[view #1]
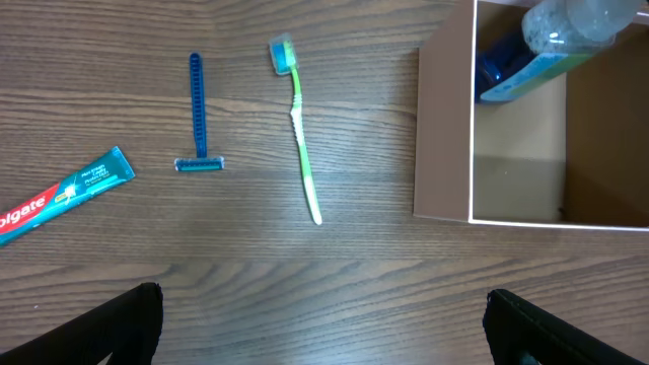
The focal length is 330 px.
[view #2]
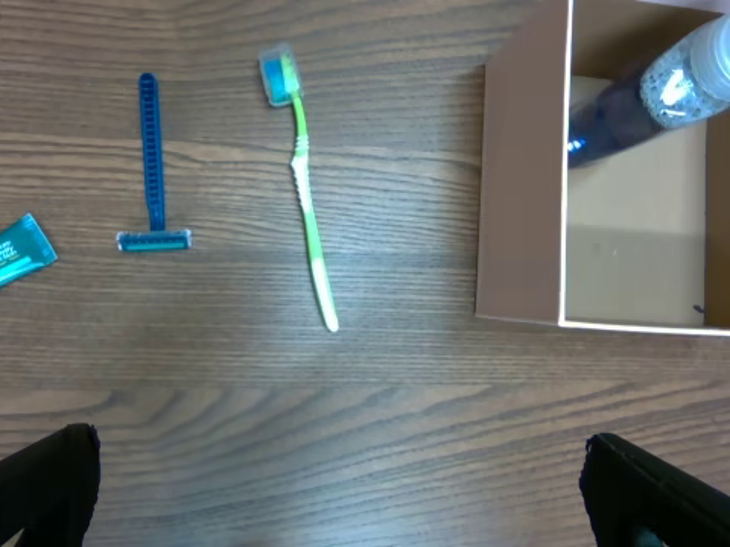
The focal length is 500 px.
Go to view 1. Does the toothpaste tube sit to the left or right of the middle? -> left
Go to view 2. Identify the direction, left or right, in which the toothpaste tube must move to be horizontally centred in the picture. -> right
